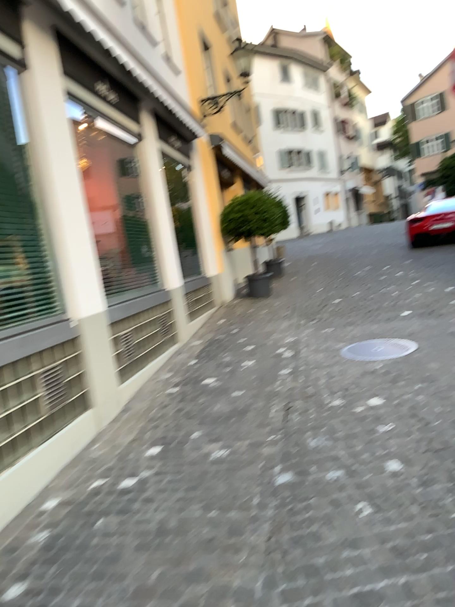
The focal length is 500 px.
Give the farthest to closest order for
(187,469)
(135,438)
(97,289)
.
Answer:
1. (97,289)
2. (135,438)
3. (187,469)

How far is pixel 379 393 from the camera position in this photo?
13.0 feet

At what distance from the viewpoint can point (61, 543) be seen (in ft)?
8.34

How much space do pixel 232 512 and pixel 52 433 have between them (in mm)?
1526

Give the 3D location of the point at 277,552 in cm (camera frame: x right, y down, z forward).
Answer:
(23, 115, 225)

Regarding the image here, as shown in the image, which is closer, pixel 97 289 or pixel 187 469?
pixel 187 469

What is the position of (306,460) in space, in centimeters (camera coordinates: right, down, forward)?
(49, 100, 306)

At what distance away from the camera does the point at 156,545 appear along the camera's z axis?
2.42 m

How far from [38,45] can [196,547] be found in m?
3.83

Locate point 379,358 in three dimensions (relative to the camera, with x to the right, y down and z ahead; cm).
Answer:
(147, 59, 482)

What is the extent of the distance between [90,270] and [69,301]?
359 millimetres

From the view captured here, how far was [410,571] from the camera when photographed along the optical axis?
2.01m

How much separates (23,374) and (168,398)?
161 cm

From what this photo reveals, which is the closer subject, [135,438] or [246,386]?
[135,438]

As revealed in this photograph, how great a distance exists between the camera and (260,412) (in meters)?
3.95

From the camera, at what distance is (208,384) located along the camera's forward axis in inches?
190

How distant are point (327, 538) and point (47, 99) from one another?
12.1 feet

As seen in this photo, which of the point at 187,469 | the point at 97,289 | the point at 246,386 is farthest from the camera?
the point at 246,386

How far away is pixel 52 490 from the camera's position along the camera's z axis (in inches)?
122

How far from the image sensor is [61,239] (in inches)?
156

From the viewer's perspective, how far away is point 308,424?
11.8ft

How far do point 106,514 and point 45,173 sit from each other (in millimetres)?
2563
